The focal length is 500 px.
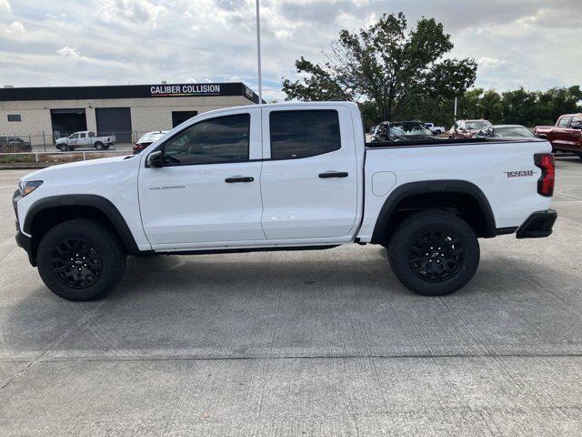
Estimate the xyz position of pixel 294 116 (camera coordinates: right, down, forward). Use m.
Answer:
(0.03, -1.03, 4.96)

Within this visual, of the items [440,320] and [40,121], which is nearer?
[440,320]

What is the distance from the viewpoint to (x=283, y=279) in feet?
18.5

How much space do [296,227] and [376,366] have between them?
1.72 m

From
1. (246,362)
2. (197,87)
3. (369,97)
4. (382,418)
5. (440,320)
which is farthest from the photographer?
(197,87)

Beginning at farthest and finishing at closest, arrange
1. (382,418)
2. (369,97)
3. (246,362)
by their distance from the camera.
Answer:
(369,97) > (246,362) > (382,418)

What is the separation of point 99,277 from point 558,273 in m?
4.99

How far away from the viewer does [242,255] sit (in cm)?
680

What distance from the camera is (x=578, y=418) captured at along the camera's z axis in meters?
2.87

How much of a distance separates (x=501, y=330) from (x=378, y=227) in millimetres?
1417

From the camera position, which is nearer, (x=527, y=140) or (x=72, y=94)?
(x=527, y=140)

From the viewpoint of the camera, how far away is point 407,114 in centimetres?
2403

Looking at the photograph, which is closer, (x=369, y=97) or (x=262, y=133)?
(x=262, y=133)

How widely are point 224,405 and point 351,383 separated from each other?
855 mm

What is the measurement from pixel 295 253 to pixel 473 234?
2.63m

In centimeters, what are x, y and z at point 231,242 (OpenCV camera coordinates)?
(-59, 24, 492)

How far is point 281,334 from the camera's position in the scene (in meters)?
4.15

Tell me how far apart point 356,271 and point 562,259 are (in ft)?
8.62

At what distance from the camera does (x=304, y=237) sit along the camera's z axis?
16.1ft

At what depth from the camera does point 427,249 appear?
16.1 feet

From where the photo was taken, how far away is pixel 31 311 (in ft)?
15.9

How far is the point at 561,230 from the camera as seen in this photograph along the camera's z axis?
774 cm

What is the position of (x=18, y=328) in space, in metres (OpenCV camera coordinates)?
(-2.45, 0.99, 4.46)
